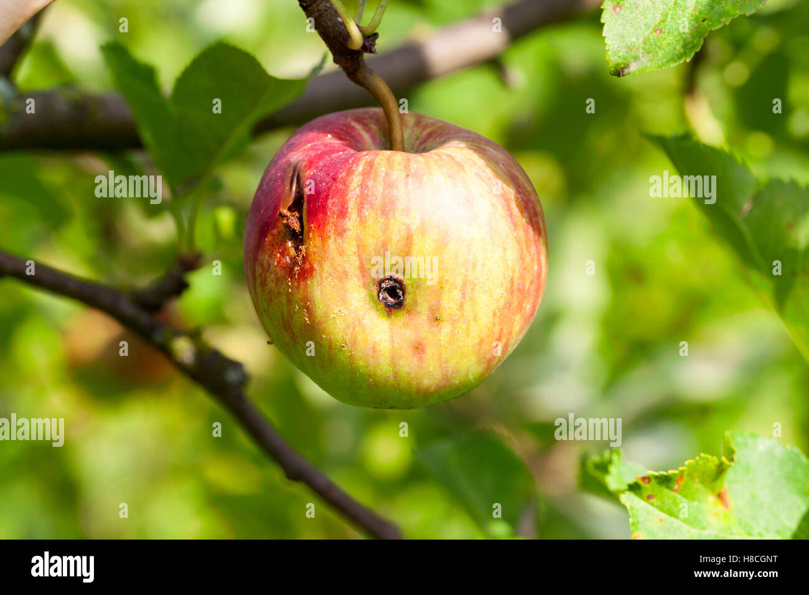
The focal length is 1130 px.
### Give the depth of the apple stem at (x=385, y=103) relative to the camera. No need to be exact.
It's 10 inches away.

### Across, is the apple at (x=395, y=256) bigger than 3.4 inches?
No.

### 3 inches wide hole, the green leaf at (x=194, y=105) pass or not
Yes.

### Nearer to camera: the green leaf at (x=194, y=105), or the apple at (x=395, y=256)?
Should be the apple.

